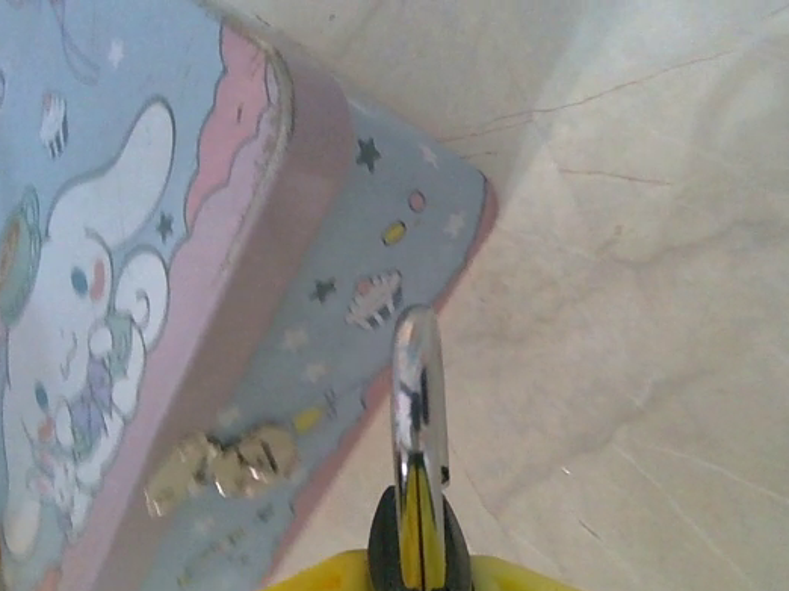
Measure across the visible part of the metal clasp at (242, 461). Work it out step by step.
Physical size ≈ 3.7 cm
Edge pixels: (149, 482), (295, 450)
Size in pixels = √((295 - 149)² + (482 - 450)²) = 149 px
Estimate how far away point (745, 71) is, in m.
0.120
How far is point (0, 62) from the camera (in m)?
0.152
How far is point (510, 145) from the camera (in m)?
0.152
